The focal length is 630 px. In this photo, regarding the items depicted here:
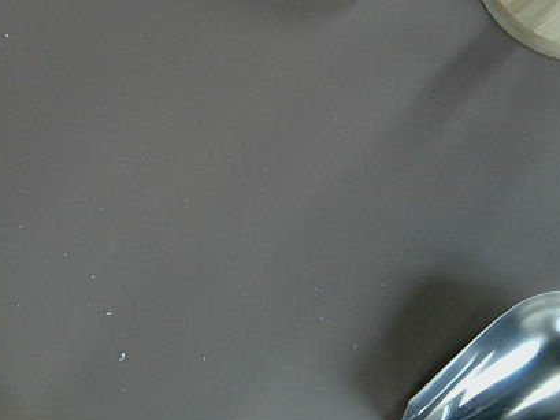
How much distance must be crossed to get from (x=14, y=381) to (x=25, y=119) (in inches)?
6.34

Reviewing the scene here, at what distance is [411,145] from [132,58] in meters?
0.195

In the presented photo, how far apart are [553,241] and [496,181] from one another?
0.177 feet

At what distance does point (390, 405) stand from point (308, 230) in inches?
4.66

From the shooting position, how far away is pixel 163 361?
0.388m

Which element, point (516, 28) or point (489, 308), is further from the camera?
point (516, 28)

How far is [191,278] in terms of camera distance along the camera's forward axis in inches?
15.62

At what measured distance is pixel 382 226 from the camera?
0.409m

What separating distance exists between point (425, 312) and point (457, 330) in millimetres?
23

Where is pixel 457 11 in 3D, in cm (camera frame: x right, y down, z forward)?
(12.5, -14.0, 43.8)

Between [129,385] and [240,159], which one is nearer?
[129,385]

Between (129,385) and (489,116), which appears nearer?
(129,385)

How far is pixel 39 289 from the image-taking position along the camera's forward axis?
1.282 ft

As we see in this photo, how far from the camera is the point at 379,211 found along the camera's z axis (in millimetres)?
411

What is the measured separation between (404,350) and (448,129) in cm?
14.9

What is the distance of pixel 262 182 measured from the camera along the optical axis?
0.409 metres

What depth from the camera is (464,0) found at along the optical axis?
440 mm

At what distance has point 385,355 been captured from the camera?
396 mm

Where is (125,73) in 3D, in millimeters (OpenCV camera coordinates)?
(-102, -90, 416)

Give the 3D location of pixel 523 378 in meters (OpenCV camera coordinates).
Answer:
(0.146, 0.101, 0.381)

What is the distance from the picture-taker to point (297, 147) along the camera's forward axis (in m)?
0.415
